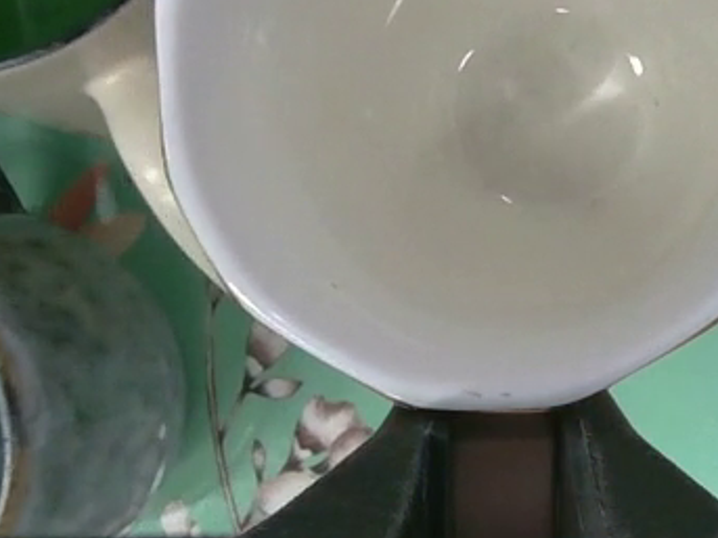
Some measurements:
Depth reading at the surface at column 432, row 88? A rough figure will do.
14 centimeters
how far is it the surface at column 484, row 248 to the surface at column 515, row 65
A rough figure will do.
3 centimeters
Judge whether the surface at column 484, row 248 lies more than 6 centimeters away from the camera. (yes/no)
yes
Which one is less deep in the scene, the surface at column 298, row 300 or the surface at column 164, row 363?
the surface at column 298, row 300
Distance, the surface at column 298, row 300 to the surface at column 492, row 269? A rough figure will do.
3 centimeters
